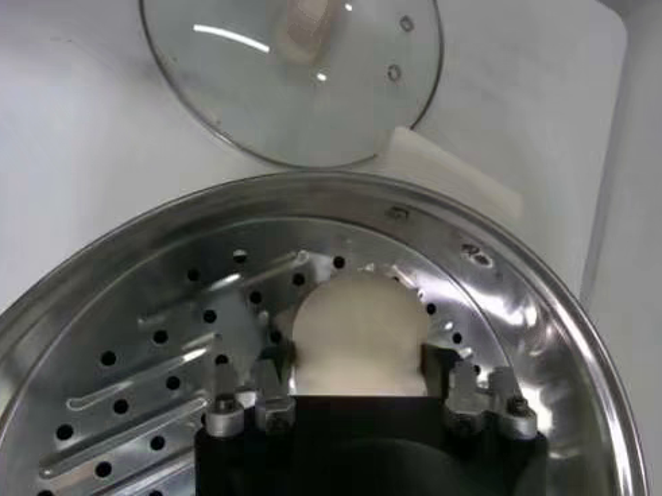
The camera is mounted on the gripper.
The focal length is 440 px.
Pixel 587,338 lies at roughly 0.200 m from the camera.
Ranking the tray near 157,371 and pixel 446,58 by depth, the farther comes out as pixel 446,58.
The range from the camera to the cover near 291,74 is 0.399 m.
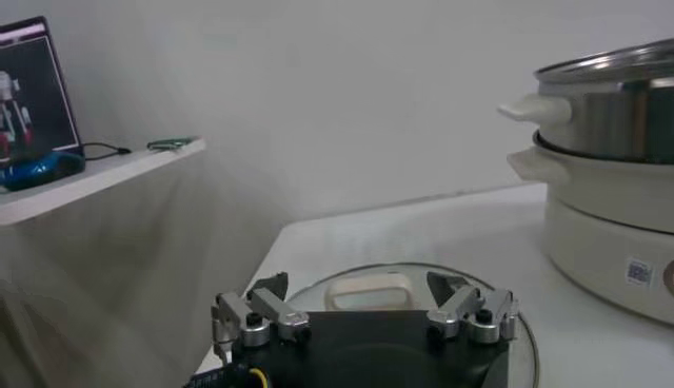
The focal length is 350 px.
The screen near 37,91 lies at roughly 0.632 m from the camera.
Ranking the blue mouse near 42,167 and the cover near 399,290 by depth, the farther comes out as the blue mouse.
The range from the camera to the steamer near 606,142 is 0.284 m.
